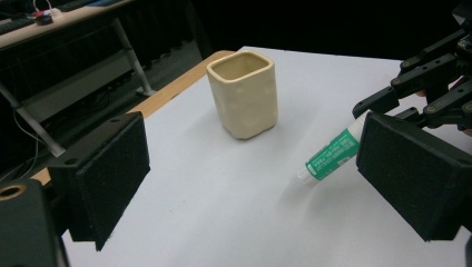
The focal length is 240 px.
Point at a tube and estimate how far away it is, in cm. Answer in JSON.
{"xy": [330, 157], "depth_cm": 24.0}
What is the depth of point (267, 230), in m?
0.266
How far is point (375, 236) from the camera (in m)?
0.241
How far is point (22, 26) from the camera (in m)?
1.158
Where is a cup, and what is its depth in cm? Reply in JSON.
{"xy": [243, 95], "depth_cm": 32.6}
